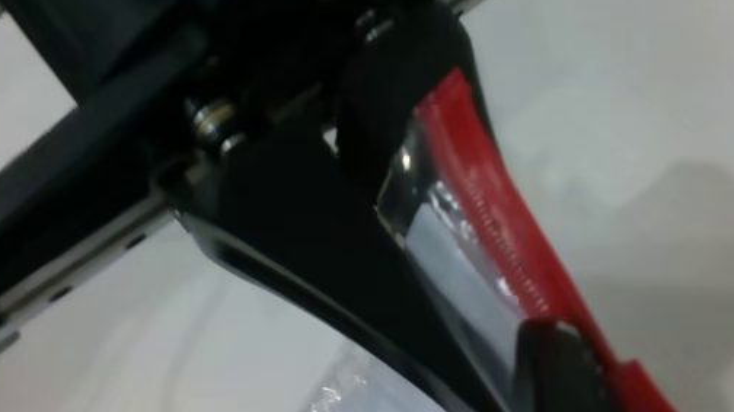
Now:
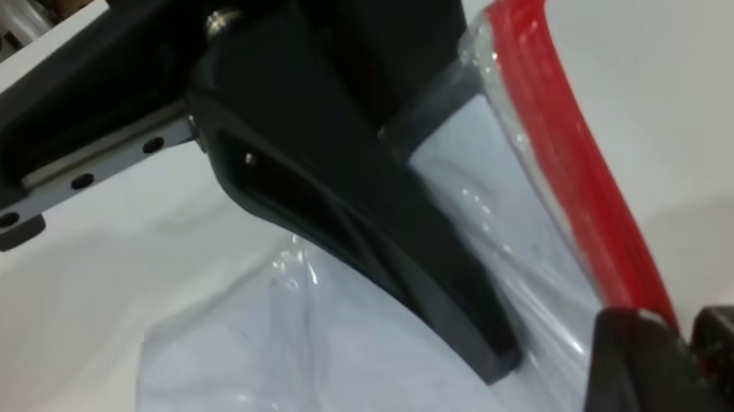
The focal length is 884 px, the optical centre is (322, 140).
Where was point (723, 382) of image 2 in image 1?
on the gripper
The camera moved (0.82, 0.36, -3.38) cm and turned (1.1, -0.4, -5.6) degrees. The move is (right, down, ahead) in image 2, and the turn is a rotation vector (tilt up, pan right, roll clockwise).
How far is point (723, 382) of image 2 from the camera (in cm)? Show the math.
In image 1: it moves with the camera, so can't triangulate
Depth ≈ 10.4 cm
